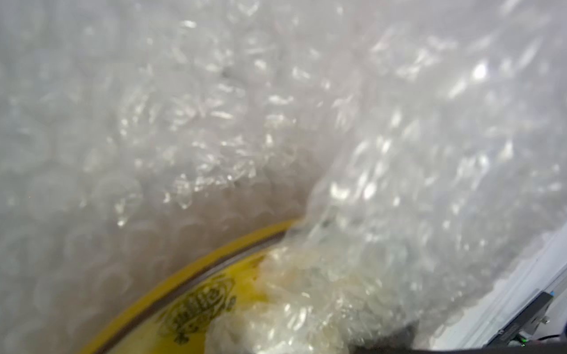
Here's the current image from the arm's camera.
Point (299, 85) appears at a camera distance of 69 millimetres.
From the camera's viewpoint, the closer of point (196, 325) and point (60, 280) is point (60, 280).
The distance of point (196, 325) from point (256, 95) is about 60 millimetres.
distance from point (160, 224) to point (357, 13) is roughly 61 millimetres
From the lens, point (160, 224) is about 64 millimetres away.
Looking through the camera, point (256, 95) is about 65 millimetres away.
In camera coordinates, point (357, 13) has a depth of 70 millimetres.
